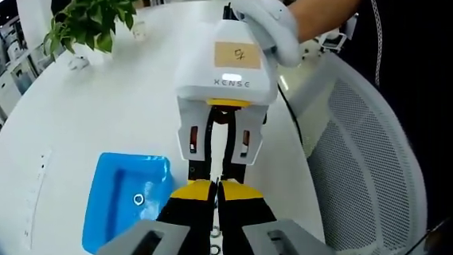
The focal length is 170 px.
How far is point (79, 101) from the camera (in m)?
0.38
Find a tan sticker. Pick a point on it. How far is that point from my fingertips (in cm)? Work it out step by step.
Where the fingertips would meet: pixel (220, 183), depth: about 11.6 cm
Tan sticker: pixel (242, 56), depth: about 8.9 cm
Ahead = object depth - fingertip depth = 8.9 - 11.6 = -2.7 cm
Right of the fingertips: about 1.1 cm
Down from the fingertips: about -8.5 cm
Straight-line distance = sqrt(ahead^2 + right^2 + down^2) = sqrt((-2.7)^2 + 1.1^2 + (-8.5)^2) = 9.0 cm
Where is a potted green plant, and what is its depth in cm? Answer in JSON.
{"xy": [87, 22], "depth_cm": 36.6}
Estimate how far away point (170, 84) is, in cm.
43.0
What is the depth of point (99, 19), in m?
0.34
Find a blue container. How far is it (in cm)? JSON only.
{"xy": [133, 186], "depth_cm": 23.2}
